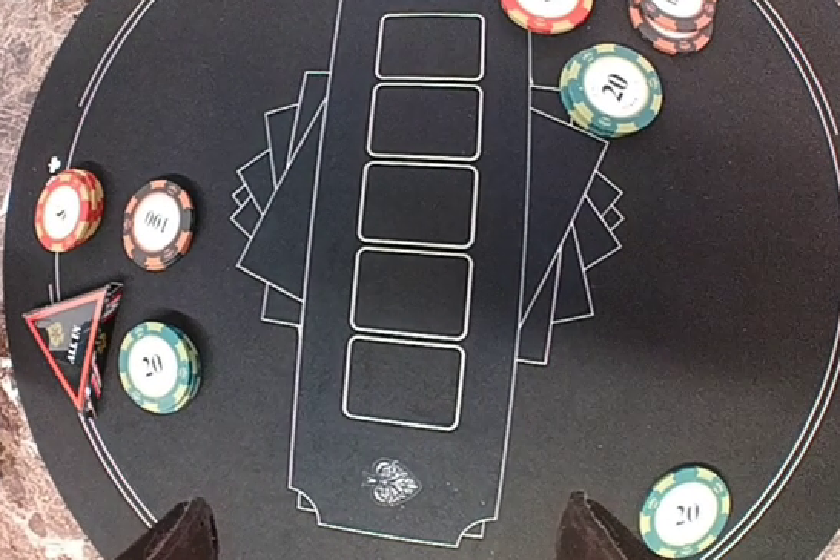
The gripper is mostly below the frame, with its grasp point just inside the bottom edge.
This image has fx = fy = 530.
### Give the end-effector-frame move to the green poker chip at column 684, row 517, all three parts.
right 120 millimeters, down 78 millimeters, forward 50 millimeters

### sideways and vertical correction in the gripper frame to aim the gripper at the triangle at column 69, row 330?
left 156 millimeters, down 38 millimeters

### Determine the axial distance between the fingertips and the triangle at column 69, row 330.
127 millimeters

